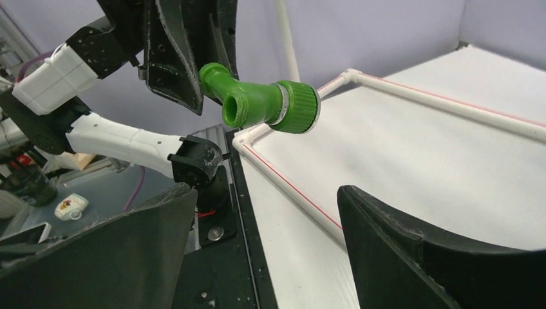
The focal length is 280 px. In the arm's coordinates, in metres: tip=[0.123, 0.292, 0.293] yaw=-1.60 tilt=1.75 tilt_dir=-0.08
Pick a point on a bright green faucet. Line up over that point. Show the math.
Bright green faucet: pixel (281, 104)
Where the gripper would land: below the picture
Error right in the picture ~ 0.013 m
Error up in the picture ~ 0.060 m
Picture right, in the arm's axes = (cos(yaw), sin(yaw)) = (cos(-1.60), sin(-1.60)) = (-0.029, -1.000)
Picture up, in the arm's axes = (-sin(yaw), cos(yaw)) = (1.000, -0.029)
Move = error right * picture right + error up * picture up = 0.013 * (-0.029, -1.000) + 0.060 * (1.000, -0.029) = (0.060, -0.015) m
New position = tip + move = (0.123, 0.292) + (0.060, -0.015) = (0.183, 0.277) m
Distance to move = sqrt(0.060**2 + (-0.015)**2) = 0.062 m
Lined up already (within 0.02 m)? 0.062 >= 0.02, so no
